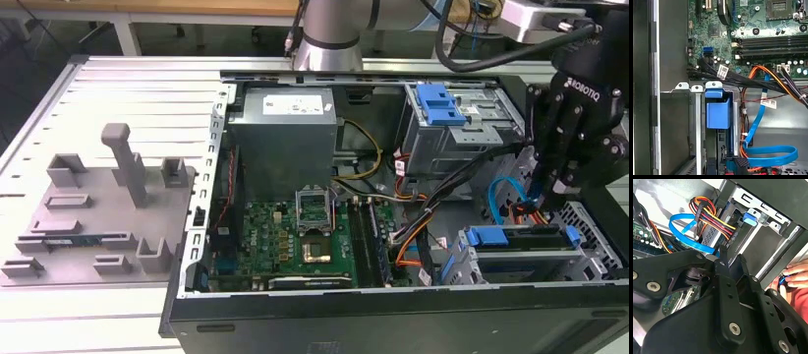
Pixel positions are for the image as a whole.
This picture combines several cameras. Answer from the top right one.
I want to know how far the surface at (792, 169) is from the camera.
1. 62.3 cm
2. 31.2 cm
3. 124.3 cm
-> 2
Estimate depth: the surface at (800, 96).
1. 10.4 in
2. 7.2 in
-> 1
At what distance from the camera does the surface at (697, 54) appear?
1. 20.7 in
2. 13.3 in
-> 2
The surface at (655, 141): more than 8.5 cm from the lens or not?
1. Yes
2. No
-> 1
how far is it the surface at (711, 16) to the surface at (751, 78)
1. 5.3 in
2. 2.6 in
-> 1
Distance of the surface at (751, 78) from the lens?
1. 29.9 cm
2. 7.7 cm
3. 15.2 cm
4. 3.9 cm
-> 1
